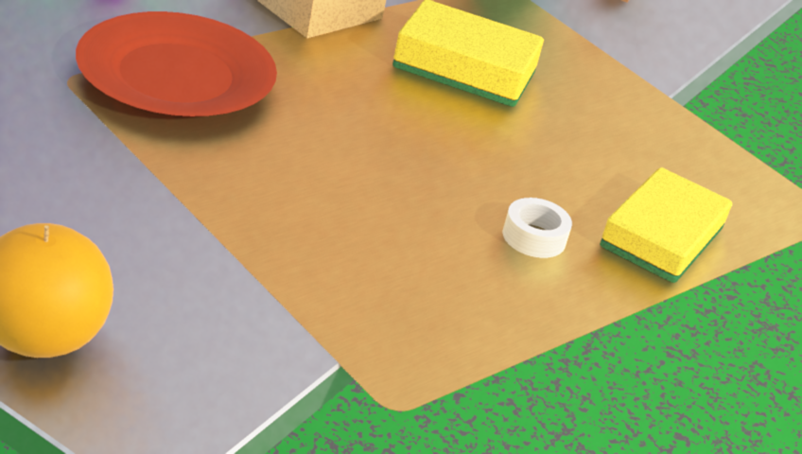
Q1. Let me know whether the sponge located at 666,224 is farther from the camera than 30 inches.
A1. yes

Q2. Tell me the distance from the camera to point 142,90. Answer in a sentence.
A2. The depth is 44.3 inches.

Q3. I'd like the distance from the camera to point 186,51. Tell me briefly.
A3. Around 46.6 inches.

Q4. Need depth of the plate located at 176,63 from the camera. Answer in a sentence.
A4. The camera is 45.9 inches from the plate located at 176,63.

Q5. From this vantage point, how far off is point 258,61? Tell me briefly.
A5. 46.3 inches.

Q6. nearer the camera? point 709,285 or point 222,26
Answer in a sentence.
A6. Point 222,26 is closer to the camera.

